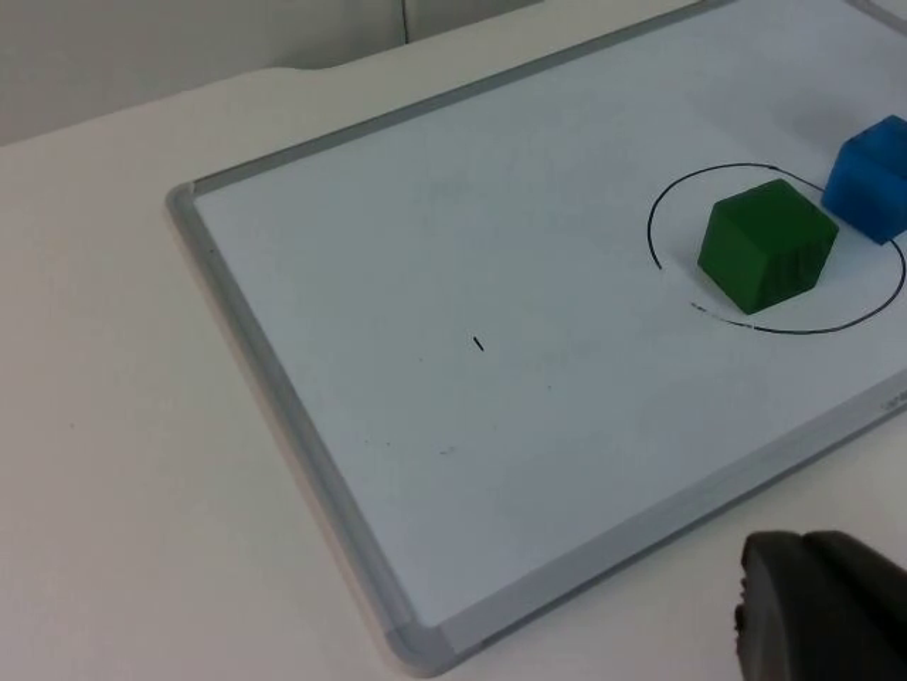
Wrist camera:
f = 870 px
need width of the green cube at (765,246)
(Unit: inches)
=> 2.9in.
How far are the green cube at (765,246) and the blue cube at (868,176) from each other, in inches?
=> 3.6in.
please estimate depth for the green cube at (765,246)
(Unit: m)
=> 0.477m.
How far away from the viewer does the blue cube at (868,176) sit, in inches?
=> 20.1in.
